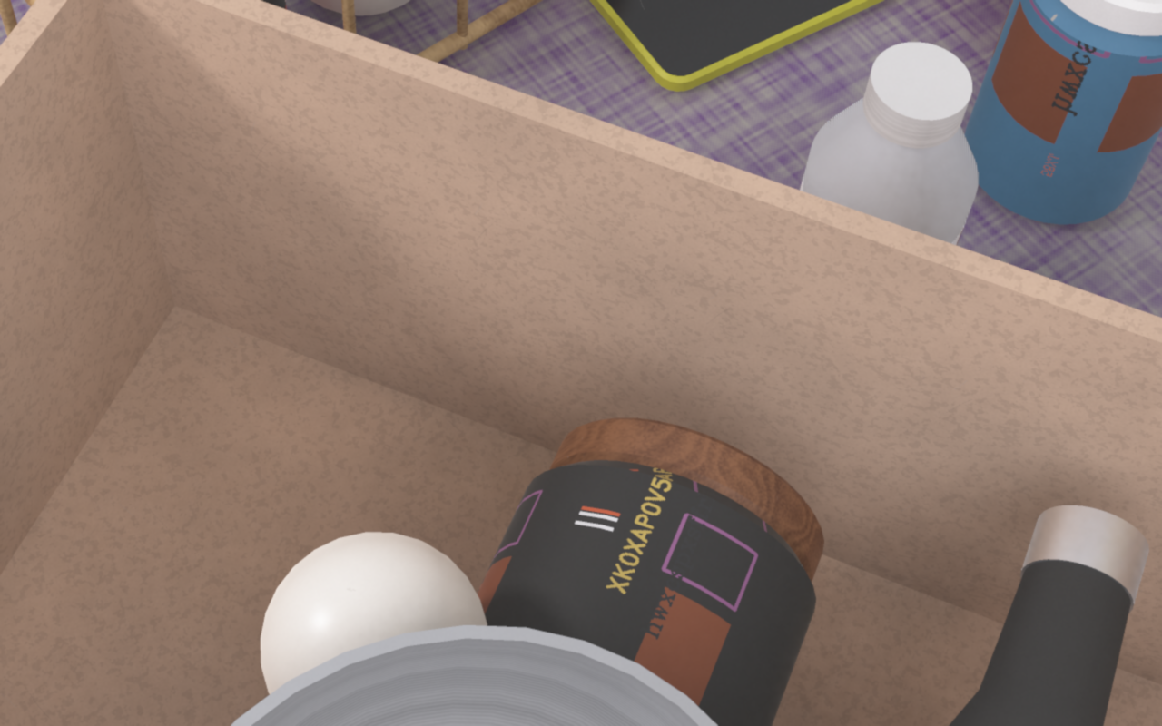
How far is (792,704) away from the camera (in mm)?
580

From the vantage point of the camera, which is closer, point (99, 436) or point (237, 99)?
point (237, 99)

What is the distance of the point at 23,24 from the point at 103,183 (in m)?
0.076

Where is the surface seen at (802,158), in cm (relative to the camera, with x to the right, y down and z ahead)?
(8.4, -7.7, 70.0)

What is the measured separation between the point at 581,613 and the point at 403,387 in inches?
6.84

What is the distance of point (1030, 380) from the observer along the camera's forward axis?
49.0 centimetres

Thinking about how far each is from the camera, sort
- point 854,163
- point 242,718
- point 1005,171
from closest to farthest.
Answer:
point 242,718 < point 854,163 < point 1005,171

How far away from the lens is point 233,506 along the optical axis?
606 millimetres

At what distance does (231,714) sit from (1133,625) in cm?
27.8

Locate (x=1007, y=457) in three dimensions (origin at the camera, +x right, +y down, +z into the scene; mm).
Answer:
(120, 27, 523)

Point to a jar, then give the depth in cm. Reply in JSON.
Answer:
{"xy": [665, 562], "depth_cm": 48.3}

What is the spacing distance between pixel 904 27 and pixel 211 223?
30.1 cm

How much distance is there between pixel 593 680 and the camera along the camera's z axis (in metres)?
0.432

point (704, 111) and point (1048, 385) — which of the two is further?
point (704, 111)

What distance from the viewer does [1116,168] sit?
658 mm

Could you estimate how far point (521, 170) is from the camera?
50.4 centimetres

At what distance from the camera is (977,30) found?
740mm

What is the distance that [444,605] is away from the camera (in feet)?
1.462
